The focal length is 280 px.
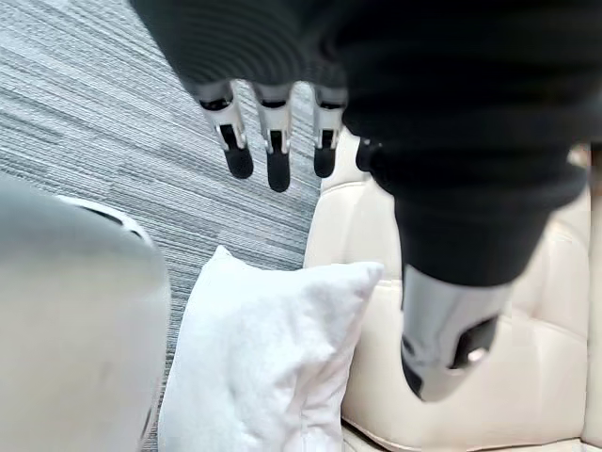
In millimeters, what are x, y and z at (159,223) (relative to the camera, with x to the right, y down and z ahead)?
(-298, -21, 565)

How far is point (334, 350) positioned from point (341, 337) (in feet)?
0.052

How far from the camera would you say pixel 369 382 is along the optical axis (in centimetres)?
38.8

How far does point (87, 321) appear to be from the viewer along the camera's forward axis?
156mm

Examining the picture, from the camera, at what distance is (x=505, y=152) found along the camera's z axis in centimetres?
5.3

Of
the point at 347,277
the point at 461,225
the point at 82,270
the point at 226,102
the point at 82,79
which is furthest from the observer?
the point at 82,79

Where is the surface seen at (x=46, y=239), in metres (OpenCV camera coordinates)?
(-0.134, 0.003, 0.145)

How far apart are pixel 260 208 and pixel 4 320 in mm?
561

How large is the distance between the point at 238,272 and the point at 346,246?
196mm

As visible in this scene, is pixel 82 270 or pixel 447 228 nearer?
pixel 447 228

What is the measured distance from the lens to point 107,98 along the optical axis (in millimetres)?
543

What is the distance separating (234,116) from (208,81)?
0.171 ft

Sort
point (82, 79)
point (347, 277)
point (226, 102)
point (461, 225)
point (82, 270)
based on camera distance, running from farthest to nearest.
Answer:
point (82, 79) → point (347, 277) → point (82, 270) → point (226, 102) → point (461, 225)

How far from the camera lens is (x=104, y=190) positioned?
1.721 ft

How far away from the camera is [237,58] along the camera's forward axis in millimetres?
71

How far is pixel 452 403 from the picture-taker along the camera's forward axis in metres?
0.351

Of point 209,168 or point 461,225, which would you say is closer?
point 461,225

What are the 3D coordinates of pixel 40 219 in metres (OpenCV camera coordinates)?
(-0.138, -0.007, 0.146)

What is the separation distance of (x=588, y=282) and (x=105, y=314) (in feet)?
2.771

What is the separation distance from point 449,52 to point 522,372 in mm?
534

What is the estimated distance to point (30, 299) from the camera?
13.5 cm

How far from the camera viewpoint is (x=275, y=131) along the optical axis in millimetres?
150

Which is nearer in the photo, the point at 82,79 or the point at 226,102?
the point at 226,102
